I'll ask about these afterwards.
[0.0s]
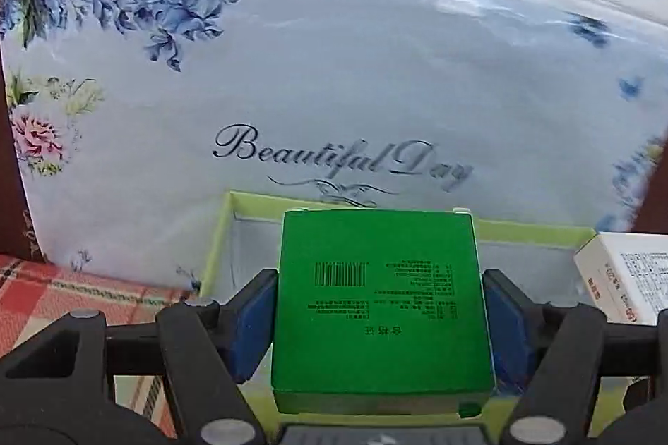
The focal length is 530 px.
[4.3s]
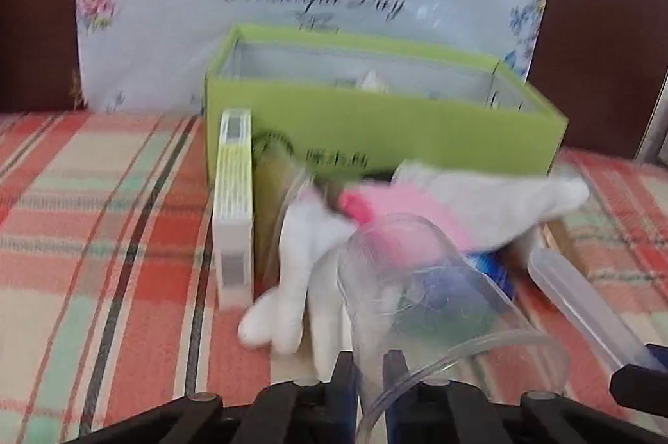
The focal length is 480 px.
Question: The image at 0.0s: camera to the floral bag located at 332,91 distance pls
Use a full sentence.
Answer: The distance between the camera and the floral bag located at 332,91 comes out to 12.8 in.

